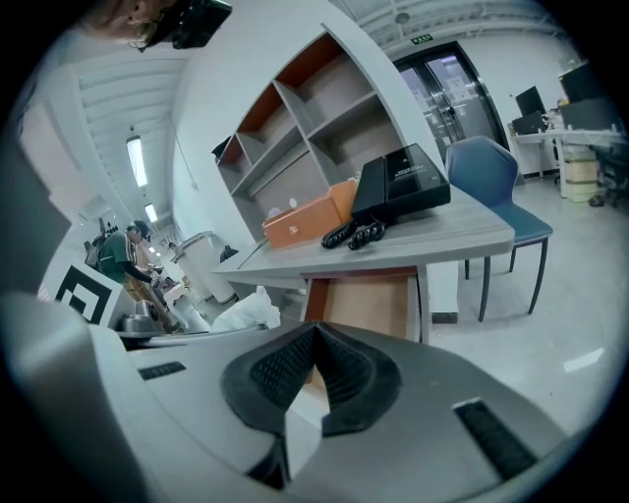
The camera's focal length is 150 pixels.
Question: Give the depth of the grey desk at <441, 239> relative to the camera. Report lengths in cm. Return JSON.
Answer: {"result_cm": 10.5}

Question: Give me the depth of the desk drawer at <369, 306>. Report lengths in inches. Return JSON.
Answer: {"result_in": 9.7}

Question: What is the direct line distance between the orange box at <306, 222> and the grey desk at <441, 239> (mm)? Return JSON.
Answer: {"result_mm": 240}

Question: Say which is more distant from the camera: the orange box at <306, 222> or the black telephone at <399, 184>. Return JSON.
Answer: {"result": "orange box"}

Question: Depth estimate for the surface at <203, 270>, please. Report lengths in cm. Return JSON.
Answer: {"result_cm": 129.3}

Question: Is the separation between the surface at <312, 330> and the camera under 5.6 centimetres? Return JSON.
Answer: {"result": false}

